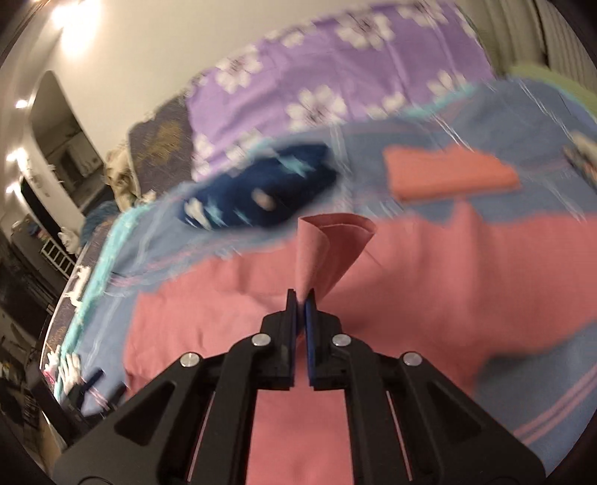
Query: I want to know how far point (312,354) is from the purple flowered pillow @ (336,85). (in m)
Result: 0.922 metres
Query: Quick one: depth of point (272,163) in m?
Result: 0.369 metres
Query: How far back from the lens is the purple flowered pillow @ (336,85) in m?
Result: 0.741 metres
Query: If I'm looking through this camera, how far away is point (272,384) in m?
Result: 0.067 metres
Query: Depth-wise, point (312,354) or point (402,52): which comes first?
Result: point (312,354)
Query: How far is it from point (402,52) over to point (272,384) in m?
Result: 1.042 metres
Query: Which is further off, point (469,271) or point (126,124)?
Result: point (126,124)
